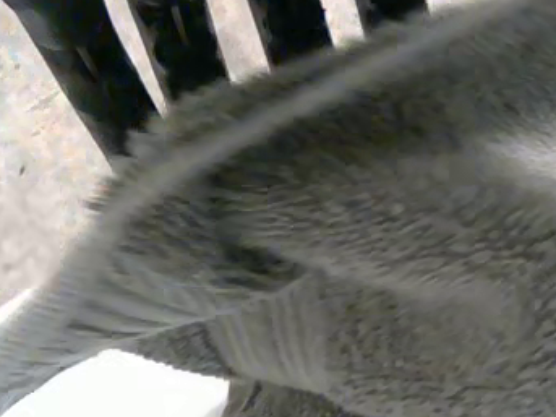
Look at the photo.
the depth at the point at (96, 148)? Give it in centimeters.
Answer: 69
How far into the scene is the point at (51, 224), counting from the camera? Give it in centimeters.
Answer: 68
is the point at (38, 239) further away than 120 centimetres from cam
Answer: no
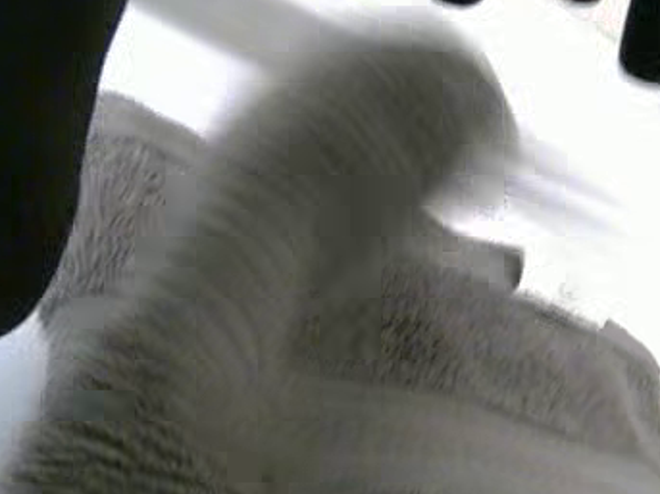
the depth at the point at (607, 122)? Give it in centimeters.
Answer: 57
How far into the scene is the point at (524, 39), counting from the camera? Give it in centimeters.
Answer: 60
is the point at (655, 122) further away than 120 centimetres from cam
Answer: no
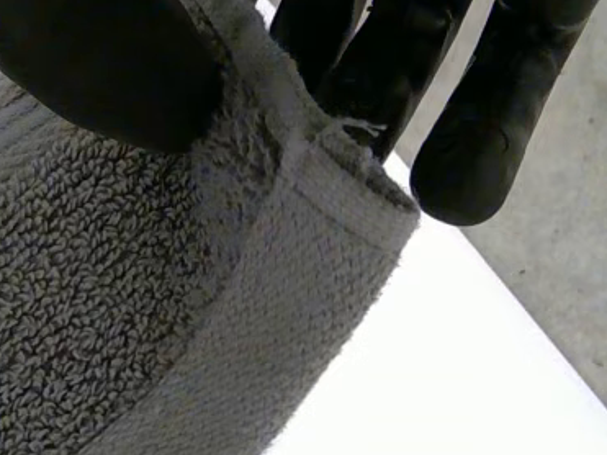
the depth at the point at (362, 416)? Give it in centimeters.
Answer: 39
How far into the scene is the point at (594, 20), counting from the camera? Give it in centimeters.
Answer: 51
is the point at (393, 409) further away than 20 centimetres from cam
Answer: yes
